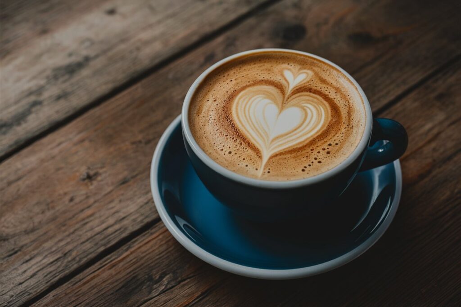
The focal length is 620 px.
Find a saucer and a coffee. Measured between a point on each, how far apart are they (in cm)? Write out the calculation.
Saucer: pixel (268, 238), depth ≈ 36.7 cm
Coffee: pixel (276, 116), depth ≈ 36.0 cm
Gap across the image ≈ 7.3 cm
Depth gap = 36.7 - 36.0 = 0.7 cm
Total distance = sqrt(gap across the image^2 + depth gap^2) = sqrt(7.3^2 + 0.7^2) = 7.3 cm
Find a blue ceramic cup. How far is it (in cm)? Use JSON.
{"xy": [293, 190], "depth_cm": 32.5}
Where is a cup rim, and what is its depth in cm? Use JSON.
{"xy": [264, 181], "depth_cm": 32.4}
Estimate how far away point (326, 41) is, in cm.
48.6
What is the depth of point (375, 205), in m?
0.372
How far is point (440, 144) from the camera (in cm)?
41.7
